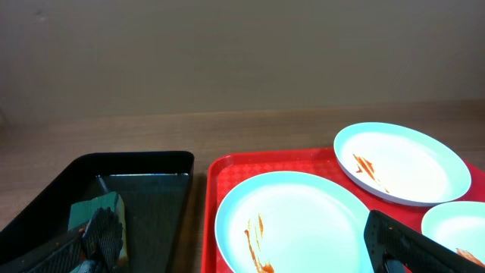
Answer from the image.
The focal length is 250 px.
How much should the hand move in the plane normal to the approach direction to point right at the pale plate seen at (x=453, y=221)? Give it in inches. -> It's 9.9 inches to the right and 5.7 inches down in the gripper's frame.
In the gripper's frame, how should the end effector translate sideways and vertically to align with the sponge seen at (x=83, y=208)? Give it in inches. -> In the end effector's frame, pointing the fingers straight at the sponge seen at (x=83, y=208) calls for a shift of 7.5 inches to the left and 5.3 inches down.
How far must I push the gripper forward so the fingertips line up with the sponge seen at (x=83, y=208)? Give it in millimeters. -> I'd say 154 millimeters.
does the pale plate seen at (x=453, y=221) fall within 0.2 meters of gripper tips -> No
